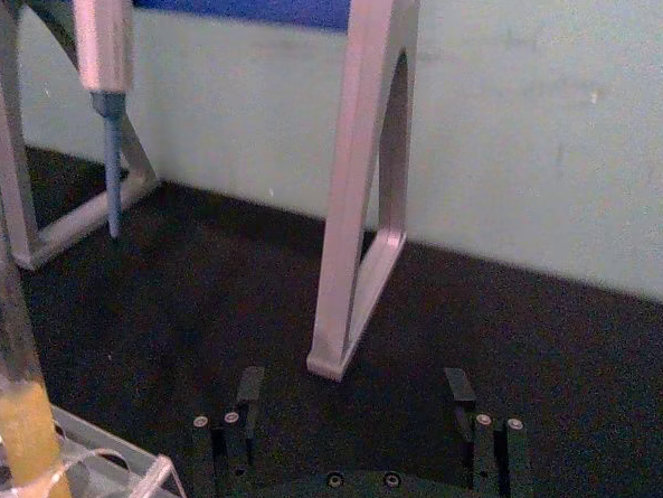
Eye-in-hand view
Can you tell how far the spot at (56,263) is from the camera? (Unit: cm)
38.0 cm
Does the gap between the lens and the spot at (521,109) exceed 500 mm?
no
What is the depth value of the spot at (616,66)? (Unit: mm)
290 mm
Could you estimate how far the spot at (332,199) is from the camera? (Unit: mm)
246 mm
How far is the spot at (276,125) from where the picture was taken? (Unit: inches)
16.3 in
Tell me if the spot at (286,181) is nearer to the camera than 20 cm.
no
